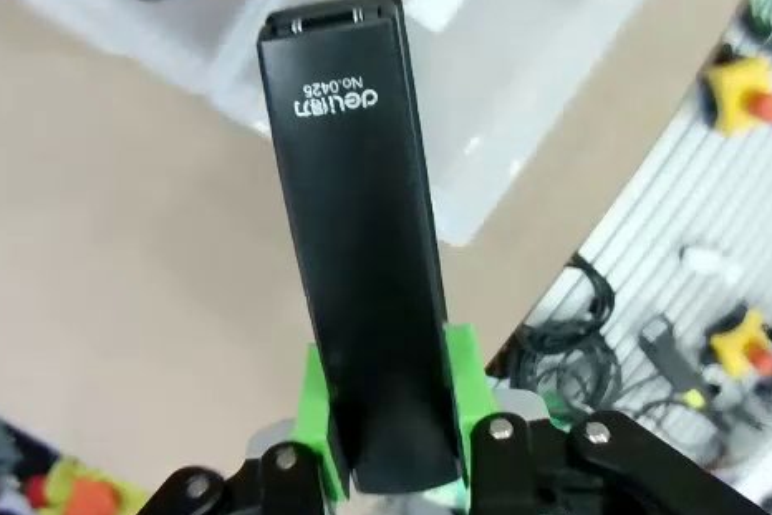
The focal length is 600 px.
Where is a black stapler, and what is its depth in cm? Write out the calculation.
Pixel: (363, 242)
Edges: (296, 257), (434, 236)
Apparent size = √((434 − 296)² + (257 − 236)²) = 140 px
Physical size ≈ 2.8 cm
Depth = focal length × physical size ÷ apparent size = 600 × 2.8 ÷ 140 = 12.0 cm
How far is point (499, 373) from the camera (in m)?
0.704
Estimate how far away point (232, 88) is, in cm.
39.9
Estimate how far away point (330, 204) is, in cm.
11.5
